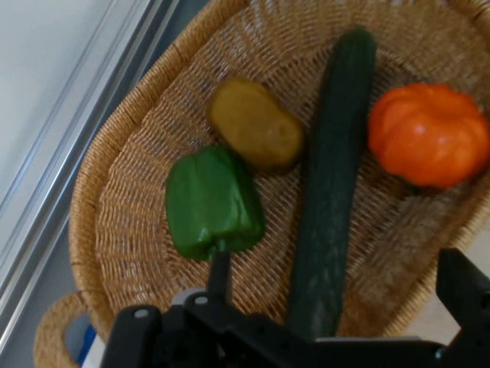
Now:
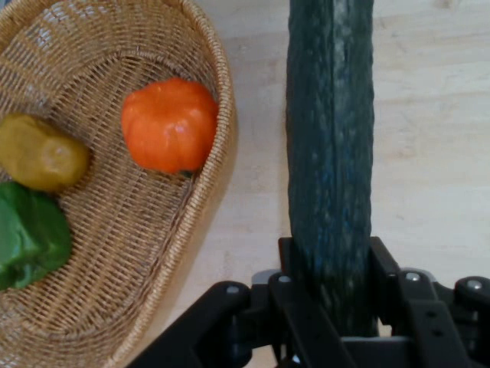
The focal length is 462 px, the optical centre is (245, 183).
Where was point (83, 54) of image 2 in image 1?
[311, 36]
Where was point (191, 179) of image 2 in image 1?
[417, 197]
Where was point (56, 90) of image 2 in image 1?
[270, 65]
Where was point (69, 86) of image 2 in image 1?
[286, 64]
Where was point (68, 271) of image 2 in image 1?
[249, 256]
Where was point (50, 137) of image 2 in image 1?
[282, 113]
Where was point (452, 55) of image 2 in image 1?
out of view
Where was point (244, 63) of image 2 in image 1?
out of view
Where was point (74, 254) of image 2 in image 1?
[261, 241]
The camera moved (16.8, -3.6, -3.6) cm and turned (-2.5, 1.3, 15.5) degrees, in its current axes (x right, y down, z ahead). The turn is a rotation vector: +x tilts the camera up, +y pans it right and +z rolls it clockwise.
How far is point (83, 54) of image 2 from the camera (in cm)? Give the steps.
Match in image 1: (311, 36)
Lens distortion: small
With the camera's turn undone = (311, 36) rotated by (2.5, -1.3, -15.5) degrees = (256, 3)
Parallax in x = 256 - 83 = 173 px
Pixels from centre = 256 - 245 = 11 px
Depth = (focal length * move right - pixels from centre * move ahead) / parallax = (462 * 16.8 - 11 * (-3.6)) / 173 = (7761.6 - (-39.6)) / 173 = 7801.2 / 173 = 45.1 cm
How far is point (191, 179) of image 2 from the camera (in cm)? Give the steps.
Match in image 1: (417, 197)
Lens distortion: small
With the camera's turn undone = (417, 197) rotated by (2.5, -1.3, -15.5) degrees = (400, 132)
Parallax in x = 400 - 191 = 209 px
Pixels from centre = 400 - 245 = 155 px
Depth = (focal length * move right - pixels from centre * move ahead) / parallax = (462 * 16.8 - 155 * (-3.6)) / 209 = (7761.6 - (-558)) / 209 = 8319.6 / 209 = 39.8 cm
